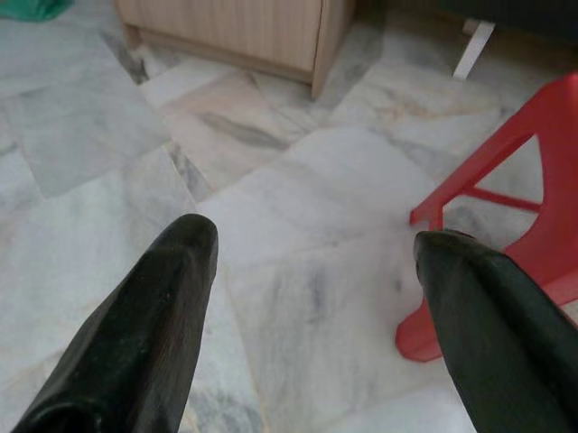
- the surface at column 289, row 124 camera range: 935mm.
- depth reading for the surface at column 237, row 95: 973mm.
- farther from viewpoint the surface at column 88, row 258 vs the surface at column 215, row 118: The surface at column 215, row 118.
